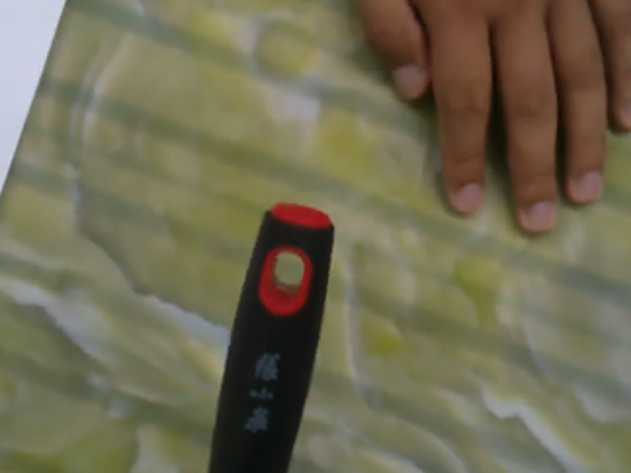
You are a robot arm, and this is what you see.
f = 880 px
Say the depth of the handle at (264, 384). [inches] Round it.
10
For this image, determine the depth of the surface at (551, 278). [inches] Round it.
15
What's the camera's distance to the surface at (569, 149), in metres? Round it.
0.38
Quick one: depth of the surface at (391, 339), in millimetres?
387
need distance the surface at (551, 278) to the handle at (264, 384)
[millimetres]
185
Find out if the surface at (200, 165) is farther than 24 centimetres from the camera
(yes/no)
yes
